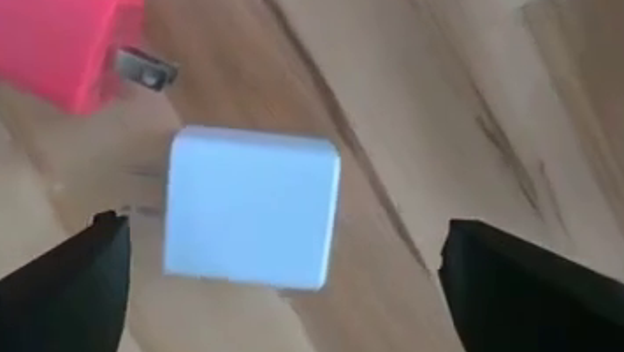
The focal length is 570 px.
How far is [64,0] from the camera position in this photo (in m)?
0.127

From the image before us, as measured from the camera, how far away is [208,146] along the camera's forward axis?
14.3 centimetres

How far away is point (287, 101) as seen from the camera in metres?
0.167

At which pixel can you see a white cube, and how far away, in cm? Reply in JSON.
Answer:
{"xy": [252, 206], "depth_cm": 14.6}

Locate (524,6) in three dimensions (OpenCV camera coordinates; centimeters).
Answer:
(5.8, -4.8, 16.4)

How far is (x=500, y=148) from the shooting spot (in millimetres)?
175

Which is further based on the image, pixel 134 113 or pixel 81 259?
pixel 134 113

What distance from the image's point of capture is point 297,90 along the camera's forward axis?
0.167m

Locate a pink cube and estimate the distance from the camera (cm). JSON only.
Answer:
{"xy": [41, 27], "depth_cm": 12.7}

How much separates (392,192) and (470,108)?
0.033m

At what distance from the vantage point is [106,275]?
3.43 inches

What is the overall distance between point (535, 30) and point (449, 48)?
24mm

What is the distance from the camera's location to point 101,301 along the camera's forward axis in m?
0.085

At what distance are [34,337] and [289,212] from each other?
8.7 centimetres

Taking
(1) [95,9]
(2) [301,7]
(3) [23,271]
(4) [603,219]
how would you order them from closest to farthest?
(3) [23,271] < (1) [95,9] < (2) [301,7] < (4) [603,219]

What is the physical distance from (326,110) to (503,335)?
0.093m

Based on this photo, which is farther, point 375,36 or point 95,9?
point 375,36

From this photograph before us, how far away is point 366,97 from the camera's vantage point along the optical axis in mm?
168

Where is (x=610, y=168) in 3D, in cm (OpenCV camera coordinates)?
(8.6, -0.3, 17.8)
